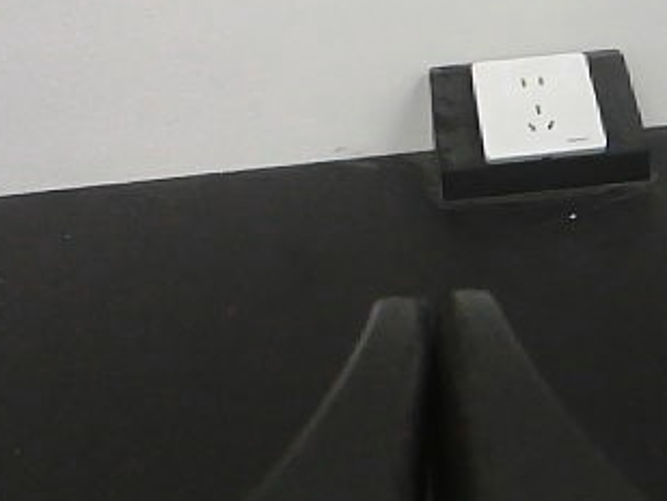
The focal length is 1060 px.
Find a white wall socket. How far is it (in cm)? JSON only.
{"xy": [534, 102], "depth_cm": 75.8}
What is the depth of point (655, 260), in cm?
64.4
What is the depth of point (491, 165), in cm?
73.1
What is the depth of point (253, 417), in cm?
53.7
